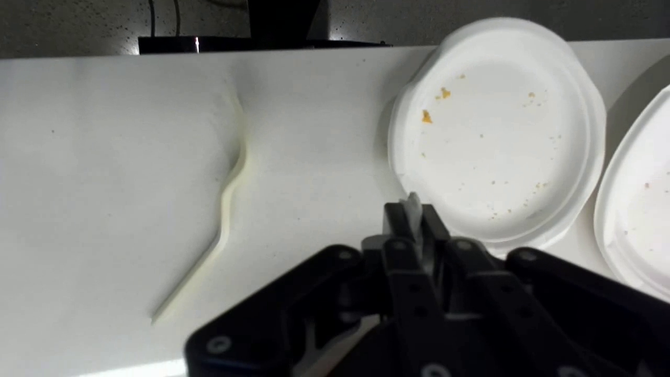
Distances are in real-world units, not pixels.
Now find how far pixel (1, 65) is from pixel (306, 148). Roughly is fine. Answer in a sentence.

Measured in 3D, the distance from pixel (306, 148) to pixel (1, 65) is 0.16 m.

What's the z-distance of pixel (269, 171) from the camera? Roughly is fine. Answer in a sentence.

Pixel (269, 171) appears at a camera distance of 0.23 m.

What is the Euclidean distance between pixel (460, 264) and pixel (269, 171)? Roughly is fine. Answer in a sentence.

The 3D distance between pixel (460, 264) and pixel (269, 171) comes to 0.14 m.

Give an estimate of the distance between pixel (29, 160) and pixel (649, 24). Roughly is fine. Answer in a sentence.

Between pixel (29, 160) and pixel (649, 24), the distance is 1.70 m.

